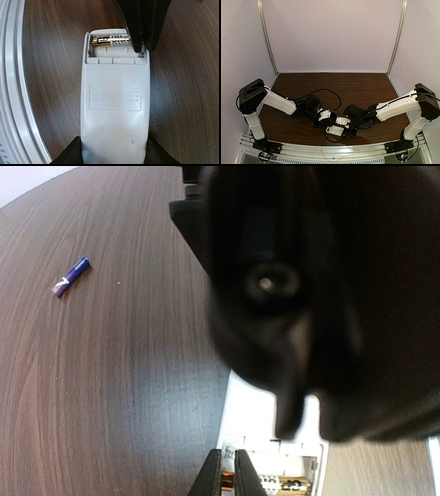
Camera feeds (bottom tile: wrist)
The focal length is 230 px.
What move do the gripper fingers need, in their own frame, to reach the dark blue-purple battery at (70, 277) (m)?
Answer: left by 0.138 m, up by 0.066 m, forward by 0.110 m
